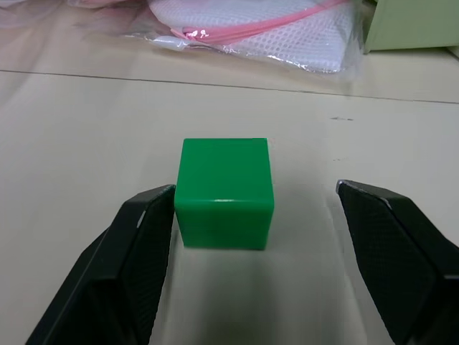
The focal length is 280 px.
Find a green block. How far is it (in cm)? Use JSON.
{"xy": [224, 201], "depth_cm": 8.3}
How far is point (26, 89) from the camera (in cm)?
17.9
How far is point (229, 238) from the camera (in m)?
0.098
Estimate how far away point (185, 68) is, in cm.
19.3
